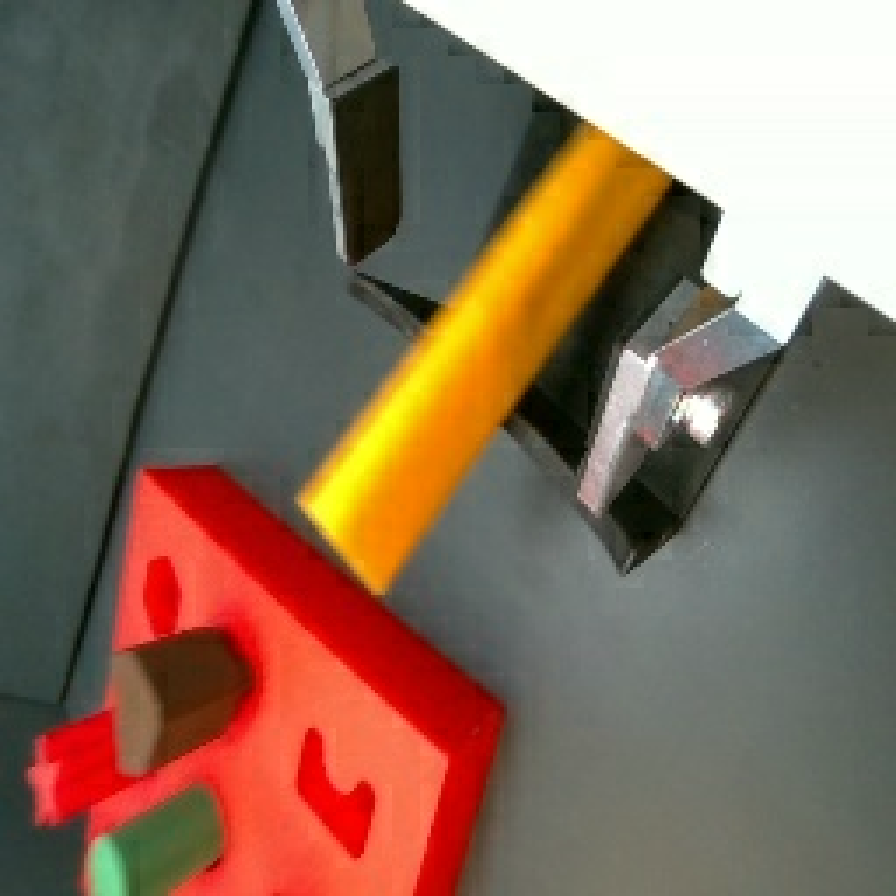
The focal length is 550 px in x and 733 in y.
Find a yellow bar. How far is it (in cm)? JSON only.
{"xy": [407, 456], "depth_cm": 14.4}
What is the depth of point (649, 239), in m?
0.20
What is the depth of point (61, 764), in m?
0.28
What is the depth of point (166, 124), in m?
0.34
